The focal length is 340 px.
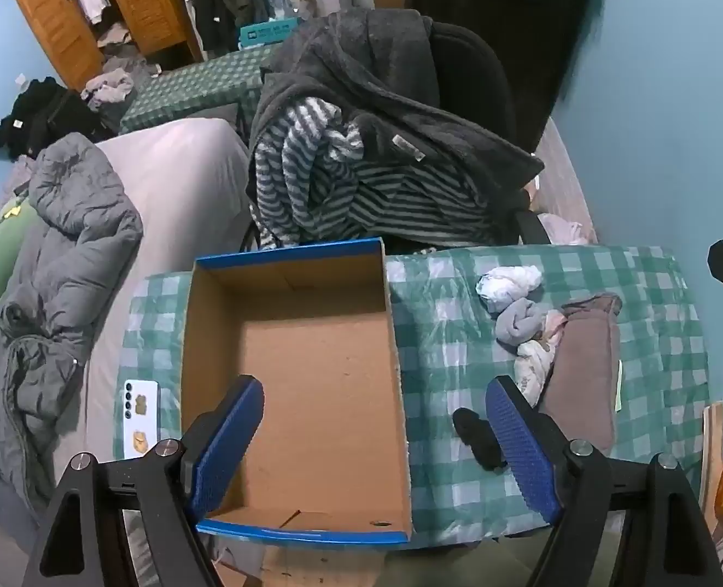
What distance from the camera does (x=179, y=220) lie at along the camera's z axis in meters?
0.882

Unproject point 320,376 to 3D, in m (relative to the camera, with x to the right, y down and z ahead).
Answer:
(-0.052, 0.104, 0.411)

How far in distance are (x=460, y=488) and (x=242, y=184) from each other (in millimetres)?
1221

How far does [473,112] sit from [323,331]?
1.411 feet

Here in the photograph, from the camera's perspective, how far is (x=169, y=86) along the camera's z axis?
1.351 metres

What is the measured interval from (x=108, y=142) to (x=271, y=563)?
70.63 inches

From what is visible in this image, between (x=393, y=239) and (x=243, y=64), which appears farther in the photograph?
(x=243, y=64)

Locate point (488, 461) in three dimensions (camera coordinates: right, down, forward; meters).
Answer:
(0.142, 0.191, 0.327)

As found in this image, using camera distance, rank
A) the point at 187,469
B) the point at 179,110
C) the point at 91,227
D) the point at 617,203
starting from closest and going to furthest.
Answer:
1. the point at 187,469
2. the point at 617,203
3. the point at 91,227
4. the point at 179,110

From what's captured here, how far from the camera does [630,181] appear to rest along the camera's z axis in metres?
0.567

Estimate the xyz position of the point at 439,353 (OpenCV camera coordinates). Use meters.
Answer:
(0.098, 0.075, 0.408)

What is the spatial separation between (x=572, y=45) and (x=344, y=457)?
3.871ft

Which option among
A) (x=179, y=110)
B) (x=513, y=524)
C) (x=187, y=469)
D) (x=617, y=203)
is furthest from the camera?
(x=179, y=110)

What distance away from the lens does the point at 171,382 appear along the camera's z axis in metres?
0.421

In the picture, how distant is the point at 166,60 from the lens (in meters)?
1.631

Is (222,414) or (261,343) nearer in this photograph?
(222,414)

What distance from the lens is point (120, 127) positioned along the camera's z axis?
4.309ft

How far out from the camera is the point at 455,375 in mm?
397

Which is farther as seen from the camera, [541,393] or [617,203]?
[617,203]

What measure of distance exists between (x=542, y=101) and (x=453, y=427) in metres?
1.091

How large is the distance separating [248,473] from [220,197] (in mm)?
947

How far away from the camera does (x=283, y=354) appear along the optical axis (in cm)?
42.5

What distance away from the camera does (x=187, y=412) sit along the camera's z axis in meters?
0.309
